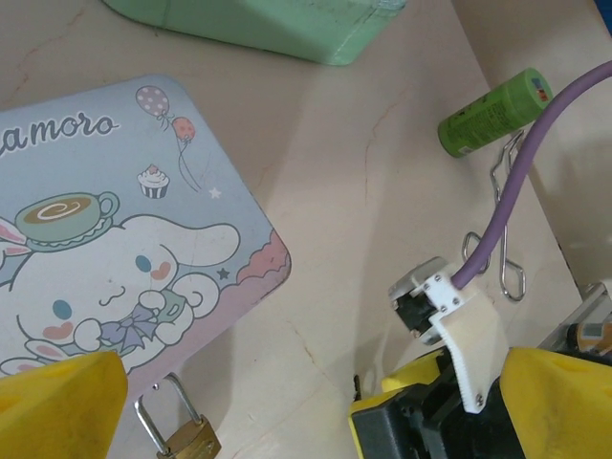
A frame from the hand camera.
Operator: Estimate the camera's range to the small brass padlock @ (x=186, y=435). Report lengths in mm.
Robot: 206
Operator: Estimate the camera's range to the blue cartoon tin @ (x=116, y=240). Report lengths in mm.
Robot: 163
Operator: Estimate the camera's range to the spot at (x=184, y=67). Report lengths in mm.
Robot: 290
Operator: Estimate the camera's range to the spot at (x=229, y=97). Report lengths in mm.
Robot: 303
